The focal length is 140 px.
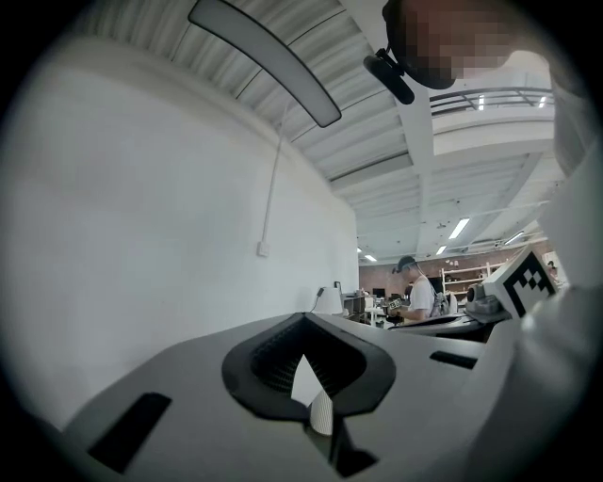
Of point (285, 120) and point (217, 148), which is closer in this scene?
point (217, 148)

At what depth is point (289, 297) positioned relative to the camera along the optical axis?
1.07m

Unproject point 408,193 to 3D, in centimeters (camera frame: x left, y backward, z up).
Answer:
(-172.4, -187.7, 80.7)

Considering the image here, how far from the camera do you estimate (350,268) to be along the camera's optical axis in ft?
6.80

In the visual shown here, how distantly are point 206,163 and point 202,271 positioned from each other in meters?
0.64

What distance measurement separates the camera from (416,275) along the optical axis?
1.33 m

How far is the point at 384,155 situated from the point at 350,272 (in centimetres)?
163.4

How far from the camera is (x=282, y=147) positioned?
1.24m

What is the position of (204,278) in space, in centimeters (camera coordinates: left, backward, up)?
(49.5, -64.2, -17.9)

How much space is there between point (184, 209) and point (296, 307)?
3.390 feet

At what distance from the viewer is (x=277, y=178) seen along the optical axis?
3.732 feet

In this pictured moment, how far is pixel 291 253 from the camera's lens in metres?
1.15

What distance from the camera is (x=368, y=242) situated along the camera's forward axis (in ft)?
12.45

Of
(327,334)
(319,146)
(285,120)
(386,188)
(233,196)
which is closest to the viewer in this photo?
(327,334)

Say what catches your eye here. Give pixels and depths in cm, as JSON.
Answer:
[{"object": "person", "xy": [416, 297], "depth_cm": 114.7}]

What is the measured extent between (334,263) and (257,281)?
41.24 inches

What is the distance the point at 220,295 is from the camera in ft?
2.25

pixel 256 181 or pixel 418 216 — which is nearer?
pixel 256 181
